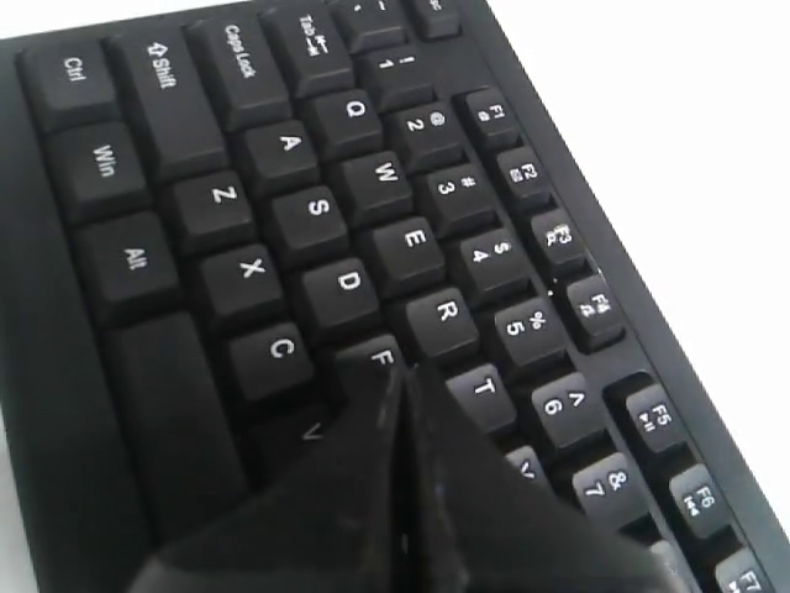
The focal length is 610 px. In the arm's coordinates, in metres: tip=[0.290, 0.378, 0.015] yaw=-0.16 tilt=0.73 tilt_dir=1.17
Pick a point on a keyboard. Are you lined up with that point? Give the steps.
Keyboard: at (262, 194)
Where the gripper would land if lowered vertically: (393, 444)
Error right in the image ≈ -0.031 m
Error up in the image ≈ 0.056 m
Image right, in the arm's axes = (cos(yaw), sin(yaw)) = (cos(-0.16), sin(-0.16)) = (0.987, -0.159)
Image up, in the arm's axes = (-sin(yaw), cos(yaw)) = (0.159, 0.987)
Move = error right × image right + error up × image up = -0.031 × (0.987, -0.159) + 0.056 × (0.159, 0.987) = (-0.022, 0.060) m
Goal = tip + move = (0.290, 0.378) + (-0.022, 0.060) = (0.268, 0.438) m
Distance to move = √((-0.022)² + 0.060²) = 0.064 m
Lined up (within 0.02 m)? 0.064 ≥ 0.02, so no
